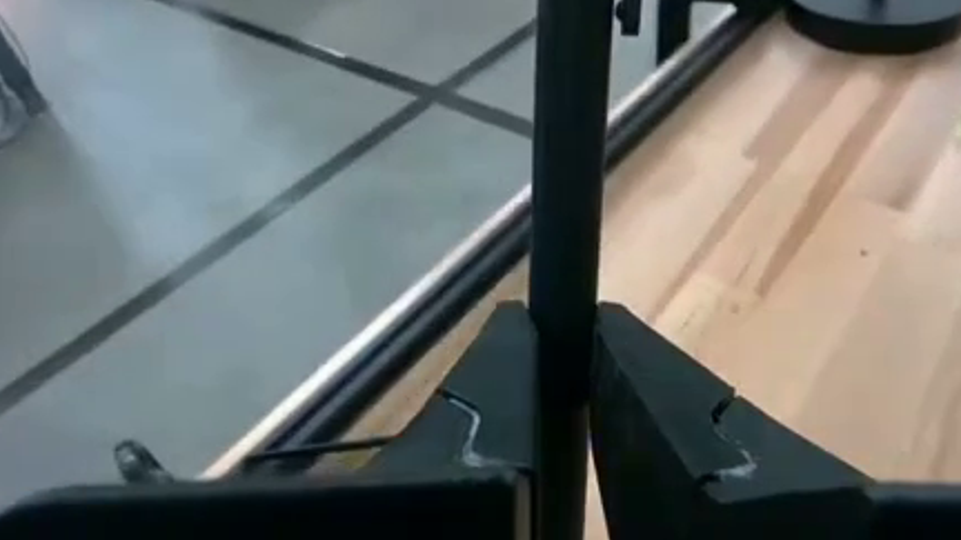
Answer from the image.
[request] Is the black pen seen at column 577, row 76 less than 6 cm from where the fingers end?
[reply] yep
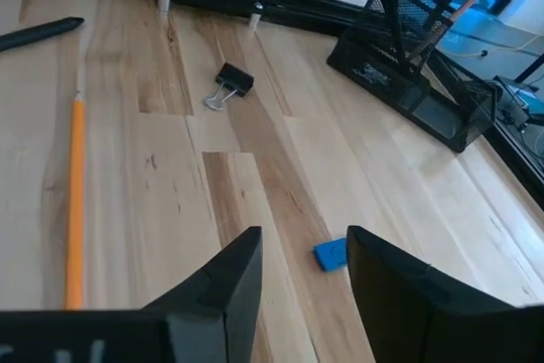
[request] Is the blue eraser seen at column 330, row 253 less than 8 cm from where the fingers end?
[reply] nope
